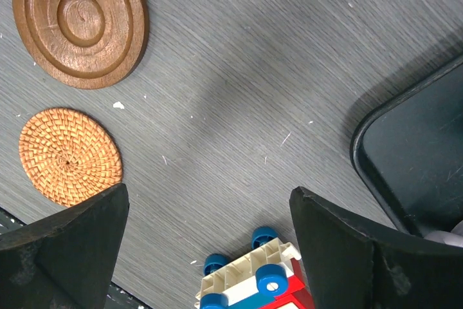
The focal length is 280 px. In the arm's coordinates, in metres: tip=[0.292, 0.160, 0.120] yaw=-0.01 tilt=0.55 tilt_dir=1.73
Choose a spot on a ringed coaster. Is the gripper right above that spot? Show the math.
Ringed coaster: pixel (83, 35)
Where the gripper would land: (222, 138)
Error right in the image ≈ -0.115 m
Error up in the image ≈ 0.088 m
Image right, in the arm's axes = (cos(yaw), sin(yaw)) = (cos(-0.01), sin(-0.01)) = (1.000, -0.010)
Image up, in the arm's axes = (-sin(yaw), cos(yaw)) = (0.010, 1.000)
Move = error right × image right + error up × image up = -0.115 × (1.000, -0.010) + 0.088 × (0.010, 1.000) = (-0.114, 0.089) m
Target = tip + move = (0.292, 0.160) + (-0.114, 0.089) = (0.178, 0.249) m
Length of the move = √((-0.114)² + 0.089²) = 0.145 m
Lined up (within 0.02 m)? 0.145 ≥ 0.02, so no
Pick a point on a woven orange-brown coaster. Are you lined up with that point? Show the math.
Woven orange-brown coaster: pixel (70, 159)
Where the gripper would land: (222, 138)
Error right in the image ≈ -0.151 m
Error up in the image ≈ -0.025 m
Image right, in the arm's axes = (cos(yaw), sin(yaw)) = (cos(-0.01), sin(-0.01)) = (1.000, -0.010)
Image up, in the arm's axes = (-sin(yaw), cos(yaw)) = (0.010, 1.000)
Move = error right × image right + error up × image up = -0.151 × (1.000, -0.010) + (-0.025) × (0.010, 1.000) = (-0.151, -0.023) m
Target = tip + move = (0.292, 0.160) + (-0.151, -0.023) = (0.141, 0.137) m
Length of the move = √((-0.151)² + (-0.023)²) = 0.153 m
Lined up (within 0.02 m)? 0.153 ≥ 0.02, so no
